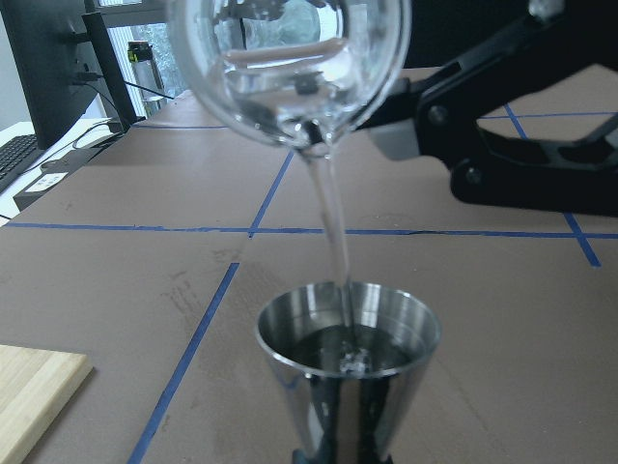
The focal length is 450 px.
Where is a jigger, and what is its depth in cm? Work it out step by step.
Position in the image: (346, 413)
Endpoints: (274, 373), (423, 373)
Size in pixels = 423 - 274 = 149 px
True size ≈ 4.2 cm
Distance = focal length × true size / size in pixels = 450 × 4.2 / 149 = 12.7 cm
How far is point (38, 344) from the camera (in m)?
0.457
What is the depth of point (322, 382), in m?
0.120
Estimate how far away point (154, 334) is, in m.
0.452
